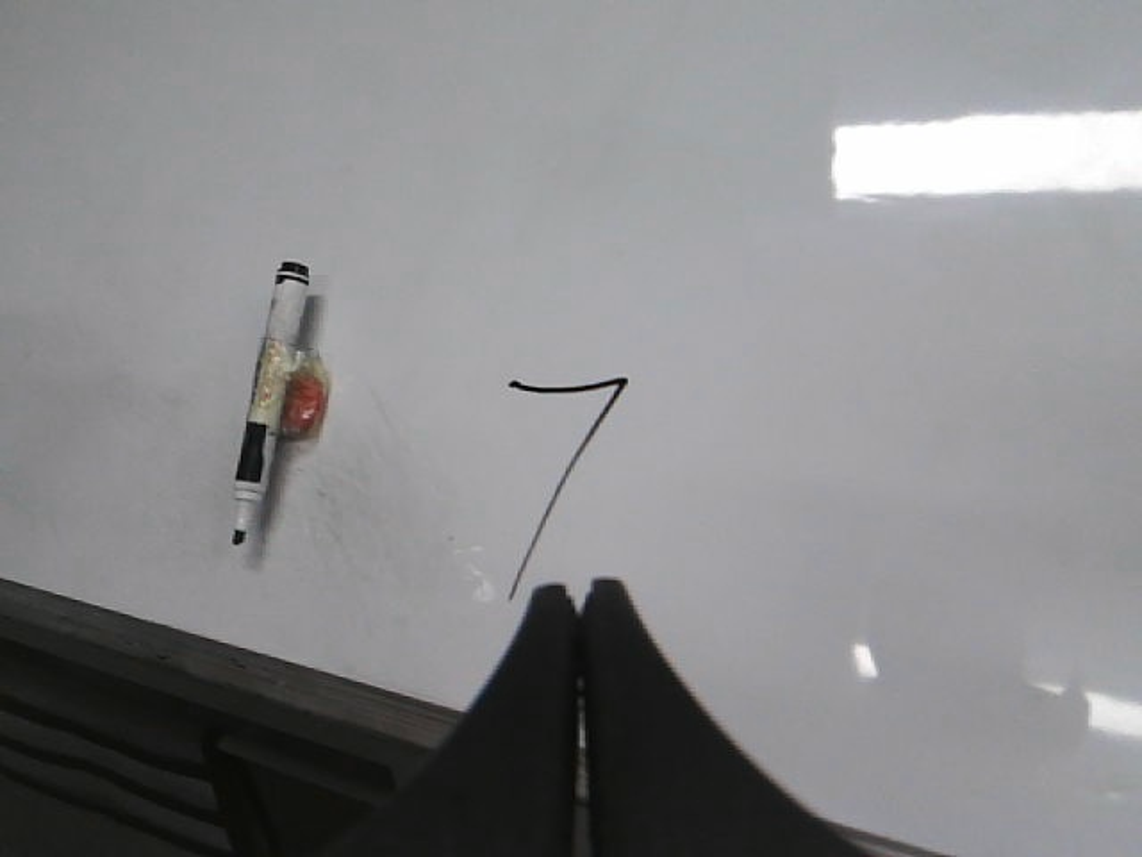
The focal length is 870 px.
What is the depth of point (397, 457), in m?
0.410
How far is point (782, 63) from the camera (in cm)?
36.9
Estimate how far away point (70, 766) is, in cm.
64.8
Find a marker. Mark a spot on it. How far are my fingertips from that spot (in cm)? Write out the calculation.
Where the fingertips would meet: pixel (583, 647), depth: about 11.7 cm
Marker: pixel (279, 347), depth: about 42.0 cm
Forward = object depth - fingertip depth = 42.0 - 11.7 = 30.3 cm
Right of the fingertips: about -14.4 cm
Down from the fingertips: about -6.2 cm
Total distance = sqrt(forward^2 + right^2 + down^2) = sqrt(30.3^2 + (-14.4)^2 + (-6.2)^2) = 34.1 cm
